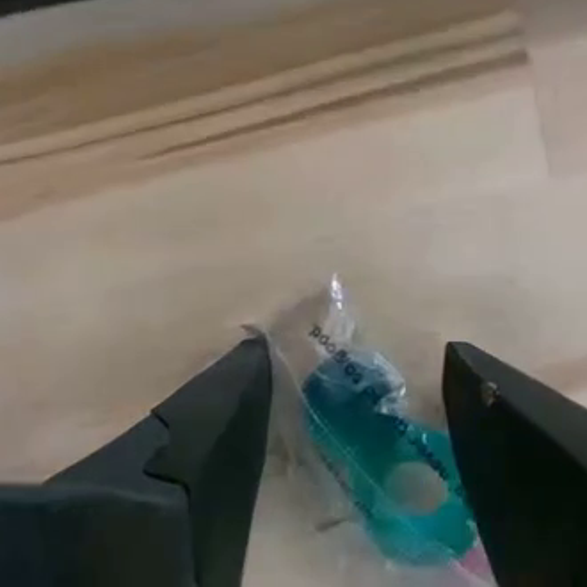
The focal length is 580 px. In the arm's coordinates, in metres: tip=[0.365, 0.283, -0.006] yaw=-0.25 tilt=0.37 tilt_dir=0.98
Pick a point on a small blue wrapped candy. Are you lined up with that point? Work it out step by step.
Small blue wrapped candy: at (377, 454)
Where the gripper would land: (363, 372)
Offset right in the picture: about 0.001 m
Offset up in the picture: about -0.013 m
Picture right, in the arm's axes = (cos(yaw), sin(yaw)) = (cos(-0.25), sin(-0.25)) = (0.969, -0.247)
Picture up, in the arm's axes = (-sin(yaw), cos(yaw)) = (0.247, 0.969)
Move = offset right * picture right + offset up * picture up = 0.001 * (0.969, -0.247) + (-0.013) * (0.247, 0.969) = (-0.002, -0.013) m
Target = tip + move = (0.365, 0.283) + (-0.002, -0.013) = (0.363, 0.270) m
Distance to move = sqrt((-0.002)^2 + (-0.013)^2) = 0.013 m
Lined up (within 0.02 m)? 0.013 < 0.02, so yes
